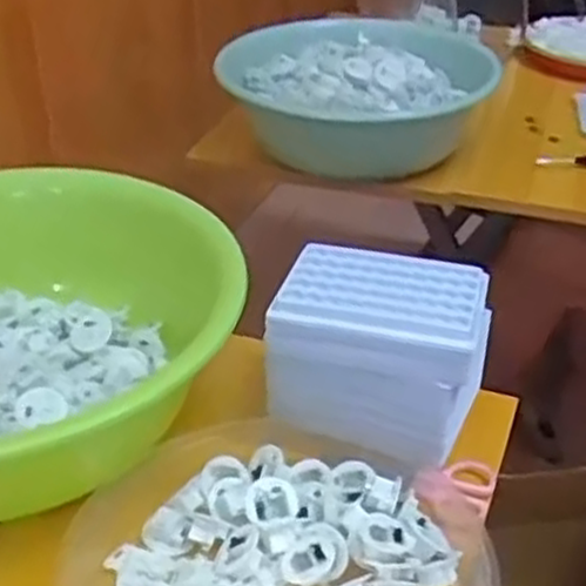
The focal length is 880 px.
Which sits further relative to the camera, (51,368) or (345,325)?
(51,368)

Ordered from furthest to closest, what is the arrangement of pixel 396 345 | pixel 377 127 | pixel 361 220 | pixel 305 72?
pixel 361 220 > pixel 305 72 > pixel 377 127 > pixel 396 345

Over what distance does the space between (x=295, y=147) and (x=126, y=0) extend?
0.60 meters

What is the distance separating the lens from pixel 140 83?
1480 millimetres

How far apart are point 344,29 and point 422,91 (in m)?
0.13

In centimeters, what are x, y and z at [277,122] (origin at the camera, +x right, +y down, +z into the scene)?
(-1.5, -16.5, 86.9)

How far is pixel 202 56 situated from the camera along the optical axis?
1.57 metres

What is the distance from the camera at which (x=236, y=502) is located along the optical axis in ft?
1.75

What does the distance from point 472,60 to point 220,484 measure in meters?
0.60

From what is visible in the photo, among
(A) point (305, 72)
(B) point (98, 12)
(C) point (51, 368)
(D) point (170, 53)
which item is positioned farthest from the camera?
(D) point (170, 53)

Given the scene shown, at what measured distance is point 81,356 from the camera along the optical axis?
25.38 inches

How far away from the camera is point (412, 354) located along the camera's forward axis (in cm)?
53.0

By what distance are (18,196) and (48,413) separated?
0.20 meters

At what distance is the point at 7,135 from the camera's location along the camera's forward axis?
3.567ft

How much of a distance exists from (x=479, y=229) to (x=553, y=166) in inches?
6.74

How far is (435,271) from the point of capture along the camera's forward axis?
22.97 inches

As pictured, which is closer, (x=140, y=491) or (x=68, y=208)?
(x=140, y=491)

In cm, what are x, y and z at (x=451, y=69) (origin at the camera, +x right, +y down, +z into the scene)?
(17.1, -23.9, 96.2)

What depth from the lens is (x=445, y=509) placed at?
0.54 meters

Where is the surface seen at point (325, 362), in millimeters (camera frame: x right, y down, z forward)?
(21, 44, 553)

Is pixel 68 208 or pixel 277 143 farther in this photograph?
pixel 277 143

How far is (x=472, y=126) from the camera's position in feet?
3.27

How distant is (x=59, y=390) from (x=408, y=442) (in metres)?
0.24
